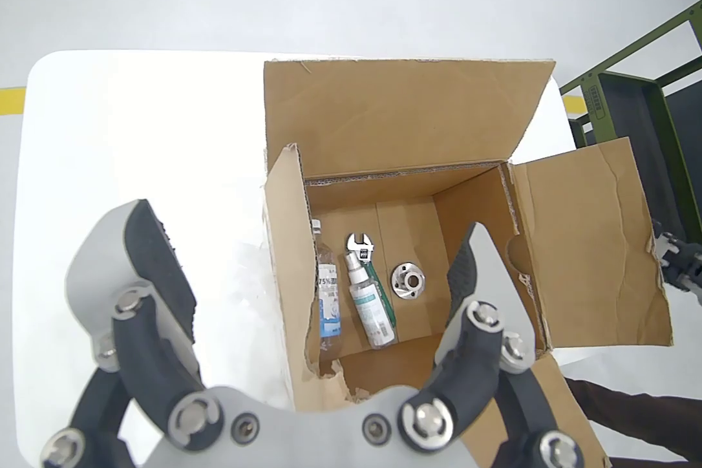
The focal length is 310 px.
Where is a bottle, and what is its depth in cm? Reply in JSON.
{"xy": [364, 289], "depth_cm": 44.4}
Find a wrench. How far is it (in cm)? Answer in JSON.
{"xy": [364, 247], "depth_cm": 48.0}
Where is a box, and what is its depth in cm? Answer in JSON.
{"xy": [398, 152], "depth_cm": 33.1}
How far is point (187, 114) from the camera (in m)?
0.476
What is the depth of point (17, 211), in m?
0.401
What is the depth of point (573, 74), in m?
1.585
